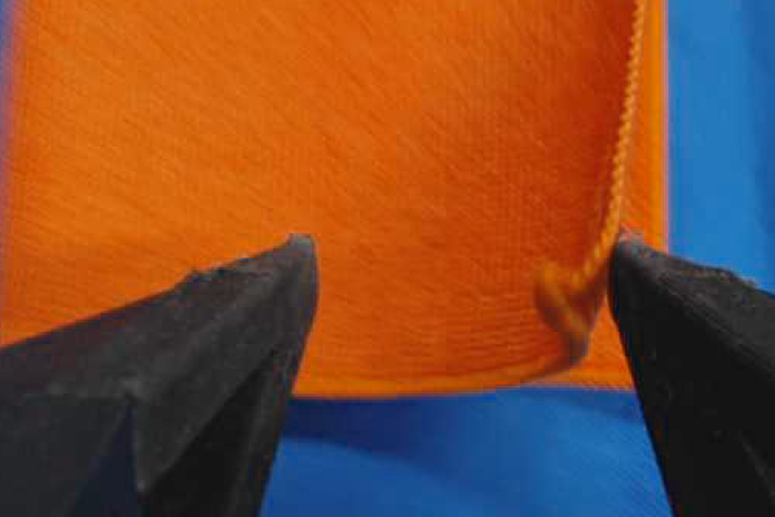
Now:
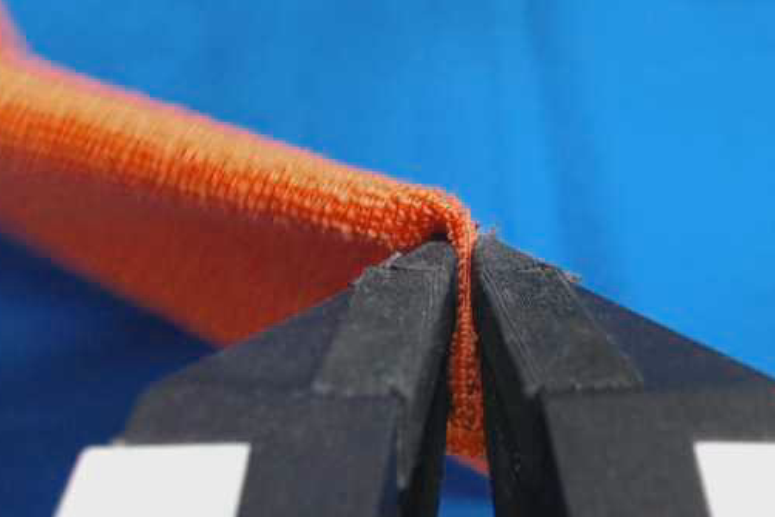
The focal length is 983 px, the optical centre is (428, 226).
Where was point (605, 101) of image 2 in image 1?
out of view
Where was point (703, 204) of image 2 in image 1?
out of view
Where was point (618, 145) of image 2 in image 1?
out of view
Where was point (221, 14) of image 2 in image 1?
out of view
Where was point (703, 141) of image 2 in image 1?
out of view
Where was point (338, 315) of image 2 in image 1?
on the gripper
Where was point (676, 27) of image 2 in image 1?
out of view
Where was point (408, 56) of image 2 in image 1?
out of view
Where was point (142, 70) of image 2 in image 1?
out of view
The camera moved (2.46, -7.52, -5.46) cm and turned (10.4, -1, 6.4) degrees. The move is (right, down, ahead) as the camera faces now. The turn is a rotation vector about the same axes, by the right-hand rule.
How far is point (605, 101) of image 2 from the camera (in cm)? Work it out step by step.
In image 1: out of view, so can't triangulate
Estimated depth ≈ 32.9 cm
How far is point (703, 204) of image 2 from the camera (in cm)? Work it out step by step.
In image 1: out of view, so can't triangulate
Estimated depth ≈ 31.4 cm
